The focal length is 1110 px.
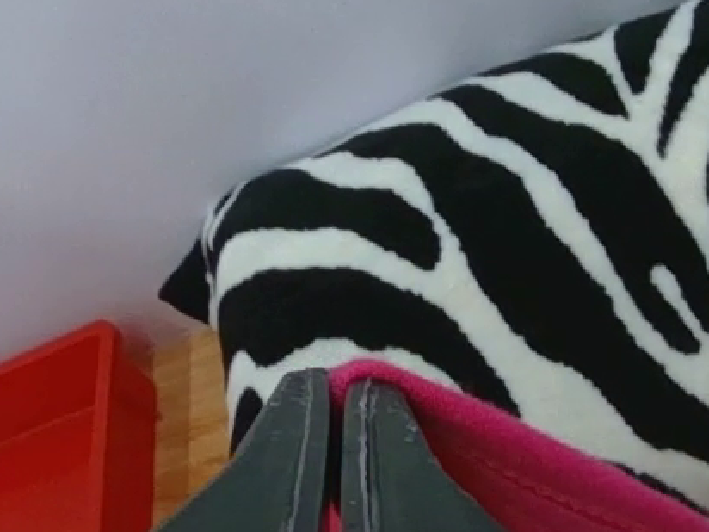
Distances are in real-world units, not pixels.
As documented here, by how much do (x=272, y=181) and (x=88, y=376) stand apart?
0.277 meters

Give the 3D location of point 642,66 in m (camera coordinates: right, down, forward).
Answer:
(0.155, -0.108, 0.604)

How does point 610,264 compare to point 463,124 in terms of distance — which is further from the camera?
point 463,124

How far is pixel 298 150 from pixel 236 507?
2.206 ft

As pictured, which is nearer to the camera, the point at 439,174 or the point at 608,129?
the point at 608,129

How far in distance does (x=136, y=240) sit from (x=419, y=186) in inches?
10.82

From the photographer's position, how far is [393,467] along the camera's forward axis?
0.346ft

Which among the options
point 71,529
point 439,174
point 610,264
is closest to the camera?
point 610,264

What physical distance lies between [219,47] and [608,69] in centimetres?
23.6

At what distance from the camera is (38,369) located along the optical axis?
890 mm

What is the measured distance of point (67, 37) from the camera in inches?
26.51

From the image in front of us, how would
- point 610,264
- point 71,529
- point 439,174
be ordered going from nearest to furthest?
point 610,264
point 439,174
point 71,529

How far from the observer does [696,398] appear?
0.527 meters

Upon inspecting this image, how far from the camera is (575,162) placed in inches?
23.14

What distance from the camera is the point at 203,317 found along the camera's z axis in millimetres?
857

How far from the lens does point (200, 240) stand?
826mm

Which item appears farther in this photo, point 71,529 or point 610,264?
point 71,529

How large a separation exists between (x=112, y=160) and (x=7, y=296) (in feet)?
0.595

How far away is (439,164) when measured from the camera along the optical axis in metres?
0.637

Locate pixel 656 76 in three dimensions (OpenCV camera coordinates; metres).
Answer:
(0.160, -0.101, 0.593)

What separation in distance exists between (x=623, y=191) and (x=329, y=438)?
0.475 metres

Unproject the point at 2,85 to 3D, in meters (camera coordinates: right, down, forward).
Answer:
(-0.224, -0.115, 0.700)

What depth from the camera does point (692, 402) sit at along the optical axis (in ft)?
1.728
